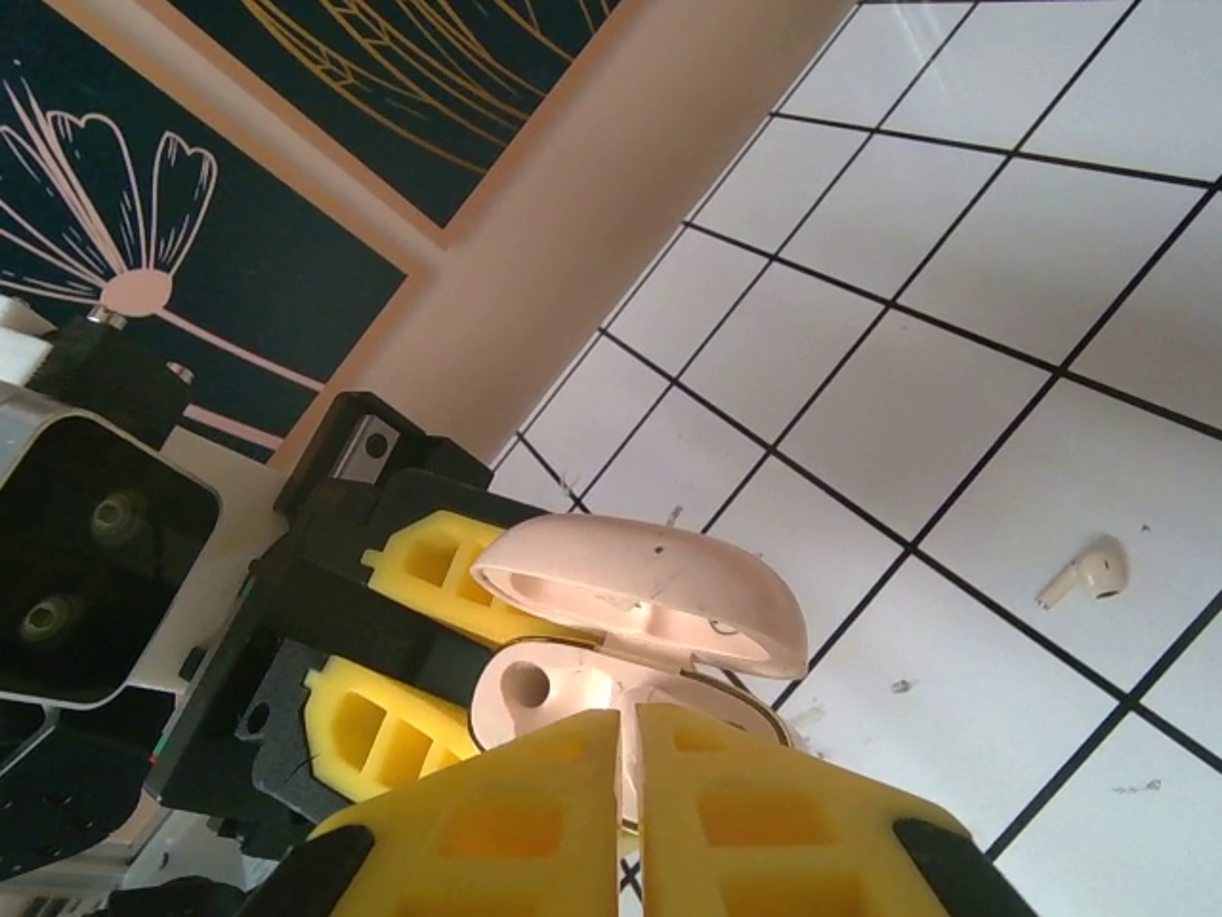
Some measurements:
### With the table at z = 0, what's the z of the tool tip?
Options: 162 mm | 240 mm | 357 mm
240 mm

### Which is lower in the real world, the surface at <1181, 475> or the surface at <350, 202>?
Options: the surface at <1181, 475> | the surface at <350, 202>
the surface at <1181, 475>

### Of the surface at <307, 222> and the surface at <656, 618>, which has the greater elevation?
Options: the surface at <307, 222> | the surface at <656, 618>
the surface at <656, 618>

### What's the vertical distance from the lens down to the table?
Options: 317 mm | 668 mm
317 mm

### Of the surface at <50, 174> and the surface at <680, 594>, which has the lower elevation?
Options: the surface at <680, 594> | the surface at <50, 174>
the surface at <680, 594>

